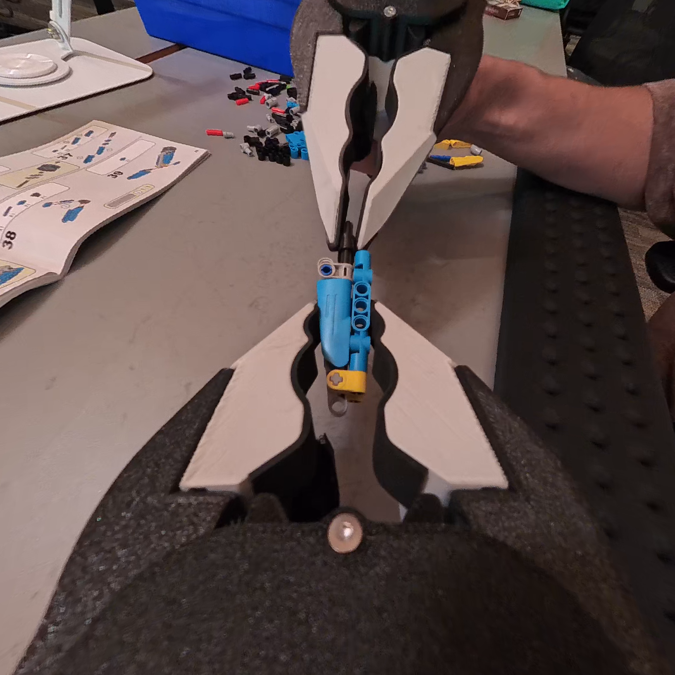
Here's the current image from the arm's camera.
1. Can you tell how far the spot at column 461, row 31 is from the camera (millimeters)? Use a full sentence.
The distance from the camera to the spot at column 461, row 31 is 143 millimeters.
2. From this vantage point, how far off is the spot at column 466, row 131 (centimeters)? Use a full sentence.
The camera sees the spot at column 466, row 131 at a depth of 25 centimeters.
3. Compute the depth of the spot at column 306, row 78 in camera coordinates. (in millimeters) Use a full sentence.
In camera coordinates, the spot at column 306, row 78 has a depth of 145 millimeters.
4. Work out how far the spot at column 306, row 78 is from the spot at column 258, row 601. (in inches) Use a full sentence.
distance from the spot at column 306, row 78 to the spot at column 258, row 601 is roughly 7 inches
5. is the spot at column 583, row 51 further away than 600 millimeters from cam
Yes
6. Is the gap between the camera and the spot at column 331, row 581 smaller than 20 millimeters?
No
